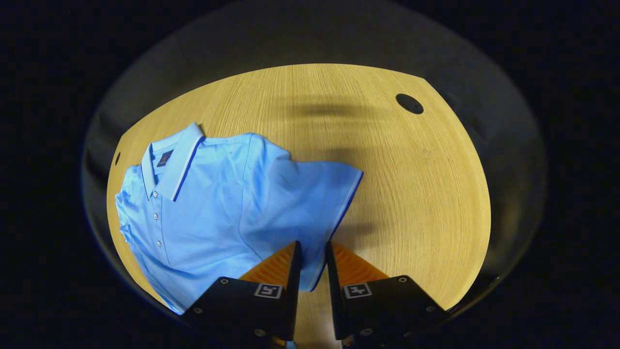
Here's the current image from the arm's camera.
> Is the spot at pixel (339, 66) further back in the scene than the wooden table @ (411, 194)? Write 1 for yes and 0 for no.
1
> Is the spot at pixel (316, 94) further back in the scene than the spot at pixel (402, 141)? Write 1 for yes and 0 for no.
1
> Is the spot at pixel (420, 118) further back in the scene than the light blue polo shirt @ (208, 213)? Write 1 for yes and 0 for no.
1
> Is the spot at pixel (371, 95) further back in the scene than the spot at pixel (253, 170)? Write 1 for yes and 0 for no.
1
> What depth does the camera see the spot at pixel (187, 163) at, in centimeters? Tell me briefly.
Somewhere near 14.5 cm.
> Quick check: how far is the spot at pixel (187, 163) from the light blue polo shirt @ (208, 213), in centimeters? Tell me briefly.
Estimated: 7.7 cm.
